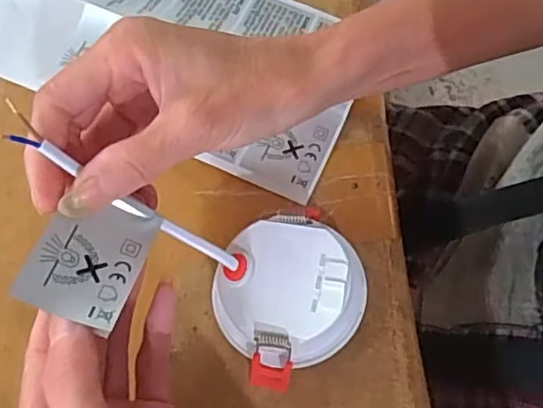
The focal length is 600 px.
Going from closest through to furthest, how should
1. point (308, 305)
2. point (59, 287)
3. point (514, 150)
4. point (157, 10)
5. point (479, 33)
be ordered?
point (59, 287), point (308, 305), point (479, 33), point (157, 10), point (514, 150)

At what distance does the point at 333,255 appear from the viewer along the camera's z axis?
271 millimetres

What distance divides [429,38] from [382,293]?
0.12 metres

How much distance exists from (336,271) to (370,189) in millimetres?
71

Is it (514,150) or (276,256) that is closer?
(276,256)

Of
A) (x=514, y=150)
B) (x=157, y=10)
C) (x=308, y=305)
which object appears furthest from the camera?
(x=514, y=150)

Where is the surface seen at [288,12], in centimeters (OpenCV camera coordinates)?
(1.1, -11.8, 36.9)

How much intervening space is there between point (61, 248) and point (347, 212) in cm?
14.9

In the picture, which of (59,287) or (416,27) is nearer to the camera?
(59,287)

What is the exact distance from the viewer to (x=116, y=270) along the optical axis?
235 millimetres

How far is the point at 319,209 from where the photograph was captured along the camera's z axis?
1.032ft

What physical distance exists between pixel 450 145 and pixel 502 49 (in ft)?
0.47

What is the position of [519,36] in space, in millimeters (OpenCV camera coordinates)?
(132, -89, 322)

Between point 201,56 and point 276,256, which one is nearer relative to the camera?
point 201,56

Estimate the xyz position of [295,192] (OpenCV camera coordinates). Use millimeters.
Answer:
(13, -6, 318)

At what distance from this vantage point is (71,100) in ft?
0.77

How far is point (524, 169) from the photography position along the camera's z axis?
403mm

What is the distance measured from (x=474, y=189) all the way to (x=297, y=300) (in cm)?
22.4

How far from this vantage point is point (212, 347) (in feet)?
0.94

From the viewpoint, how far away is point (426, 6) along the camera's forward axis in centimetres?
27.9

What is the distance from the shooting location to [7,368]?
0.906ft

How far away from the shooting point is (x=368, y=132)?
1.107 ft

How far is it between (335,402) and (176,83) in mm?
160
